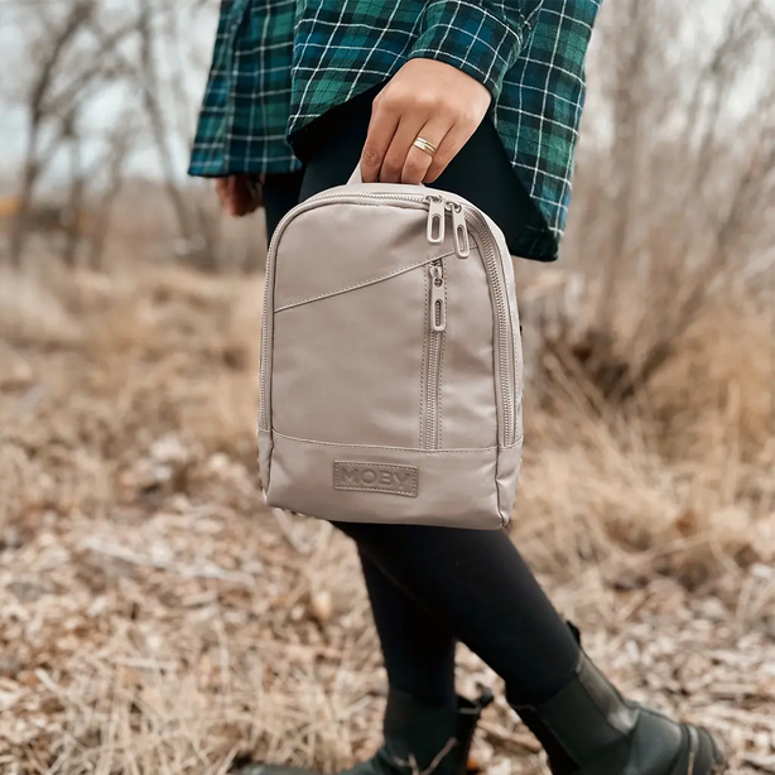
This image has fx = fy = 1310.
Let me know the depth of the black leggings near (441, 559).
Around 119.6 cm
